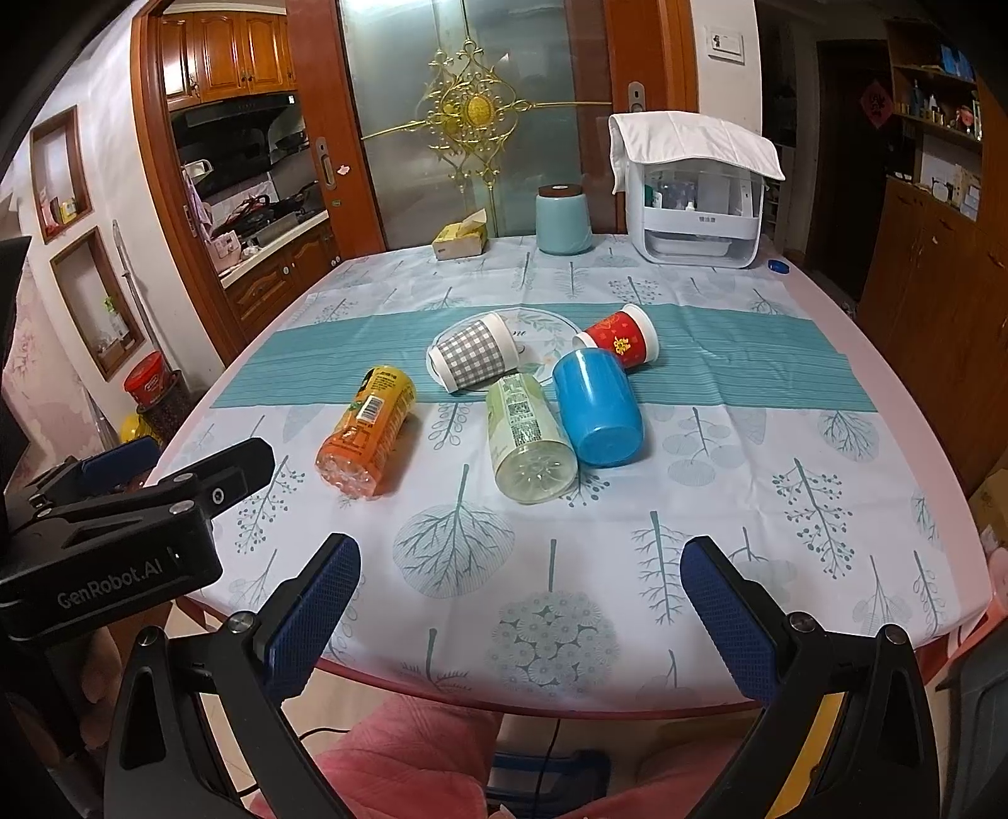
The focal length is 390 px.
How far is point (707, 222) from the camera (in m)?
0.579
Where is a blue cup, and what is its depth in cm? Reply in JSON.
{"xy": [600, 413], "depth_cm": 32.2}
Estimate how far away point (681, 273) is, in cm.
64.3
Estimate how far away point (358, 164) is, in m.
0.754
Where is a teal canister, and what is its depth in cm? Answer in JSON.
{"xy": [561, 206], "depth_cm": 66.0}
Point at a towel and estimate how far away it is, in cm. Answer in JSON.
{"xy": [646, 137], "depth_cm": 49.1}
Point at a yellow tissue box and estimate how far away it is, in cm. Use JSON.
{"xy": [460, 240], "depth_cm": 75.9}
